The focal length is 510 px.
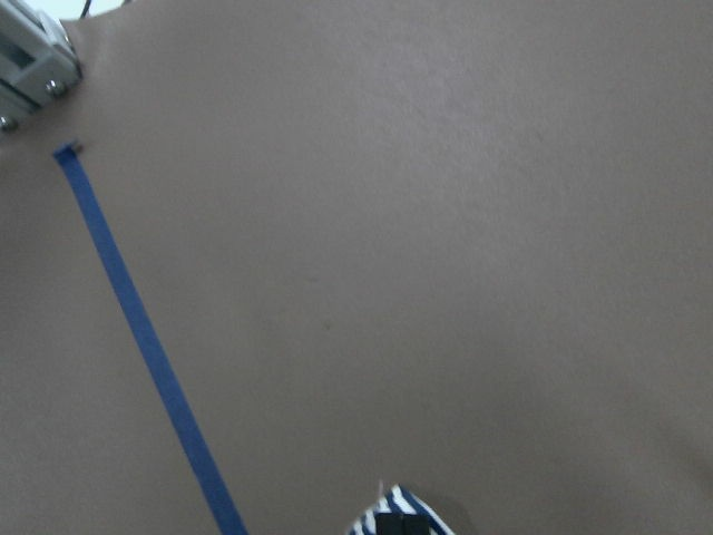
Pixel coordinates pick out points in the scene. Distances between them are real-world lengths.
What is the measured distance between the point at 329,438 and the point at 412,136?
13.3 centimetres

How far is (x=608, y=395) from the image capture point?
7.29 inches

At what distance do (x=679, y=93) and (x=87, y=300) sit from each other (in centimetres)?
27.5

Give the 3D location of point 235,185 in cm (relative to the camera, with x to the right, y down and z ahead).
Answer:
(-5.8, -3.8, 24.3)

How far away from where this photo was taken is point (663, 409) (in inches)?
7.10

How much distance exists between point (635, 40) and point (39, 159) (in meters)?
0.295

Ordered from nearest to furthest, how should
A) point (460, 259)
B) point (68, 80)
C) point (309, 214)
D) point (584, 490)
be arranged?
1. point (584, 490)
2. point (460, 259)
3. point (309, 214)
4. point (68, 80)

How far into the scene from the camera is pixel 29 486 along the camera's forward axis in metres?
0.227

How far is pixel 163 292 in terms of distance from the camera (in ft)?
0.778

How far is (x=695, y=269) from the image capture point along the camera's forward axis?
7.47 inches

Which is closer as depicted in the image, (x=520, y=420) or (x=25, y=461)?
(x=520, y=420)

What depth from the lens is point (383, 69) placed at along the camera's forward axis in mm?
242

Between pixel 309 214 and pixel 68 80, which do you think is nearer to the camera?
pixel 309 214

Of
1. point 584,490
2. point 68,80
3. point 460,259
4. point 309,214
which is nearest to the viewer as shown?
point 584,490

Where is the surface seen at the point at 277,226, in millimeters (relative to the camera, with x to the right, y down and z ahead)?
(-36, -18, 233)

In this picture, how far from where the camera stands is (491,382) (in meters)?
0.195

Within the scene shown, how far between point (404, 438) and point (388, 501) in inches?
0.90

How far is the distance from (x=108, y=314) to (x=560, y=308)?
0.199 meters

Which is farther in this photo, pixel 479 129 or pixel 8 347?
pixel 8 347

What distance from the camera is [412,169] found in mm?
225

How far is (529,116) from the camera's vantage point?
0.219m

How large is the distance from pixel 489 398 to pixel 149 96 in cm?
22.3

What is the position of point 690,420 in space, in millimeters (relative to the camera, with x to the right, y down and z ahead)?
(115, 54, 178)
